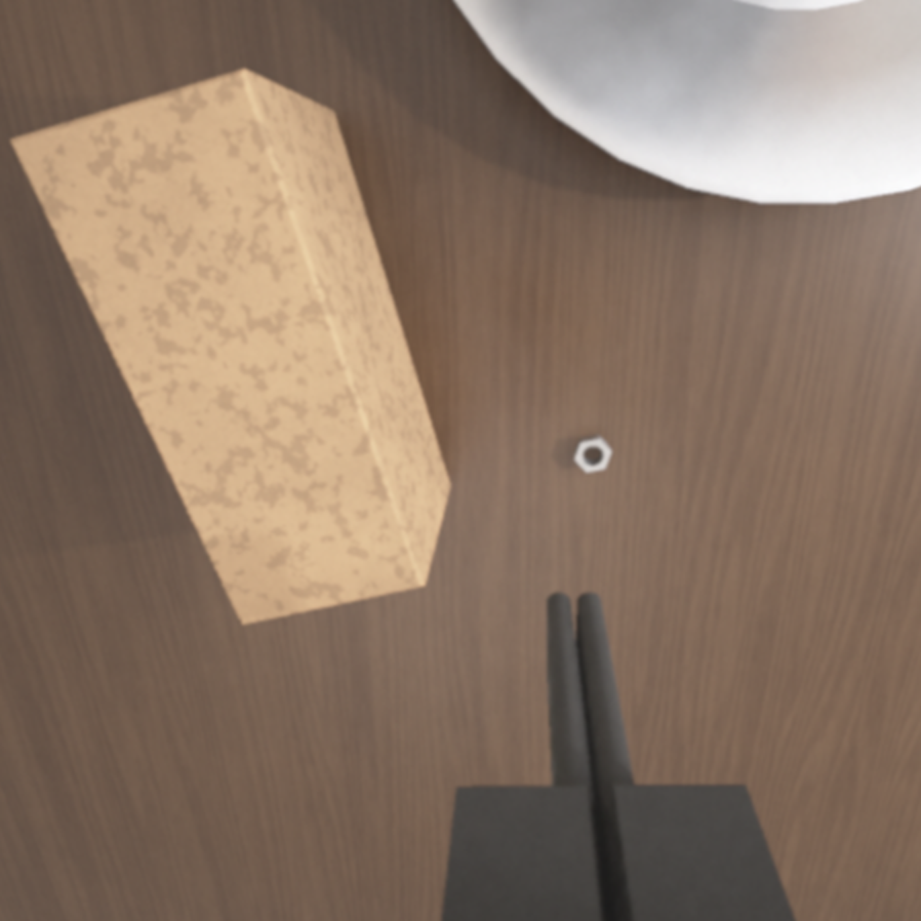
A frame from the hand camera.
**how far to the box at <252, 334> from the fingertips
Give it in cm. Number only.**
8.5

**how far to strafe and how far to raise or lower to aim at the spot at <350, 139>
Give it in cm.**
left by 5.4, then up by 8.3

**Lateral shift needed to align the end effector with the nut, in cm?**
right by 1.5

